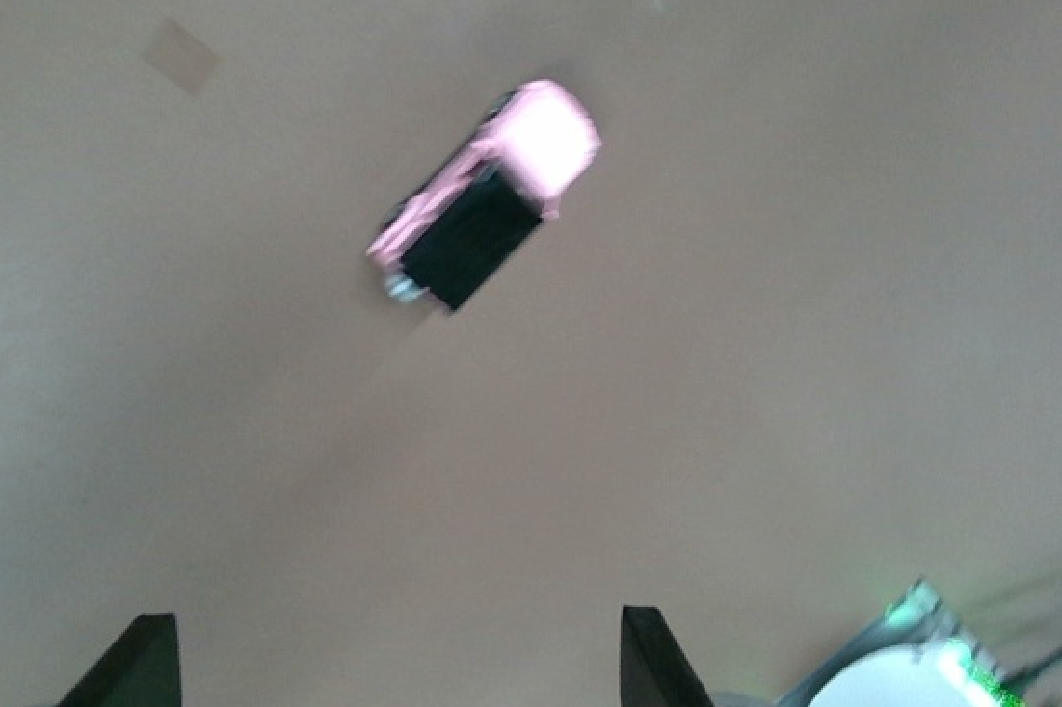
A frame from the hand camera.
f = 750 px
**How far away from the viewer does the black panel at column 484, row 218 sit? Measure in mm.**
359mm

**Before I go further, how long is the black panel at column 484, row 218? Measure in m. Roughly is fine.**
0.06m

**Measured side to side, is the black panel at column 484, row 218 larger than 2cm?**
yes

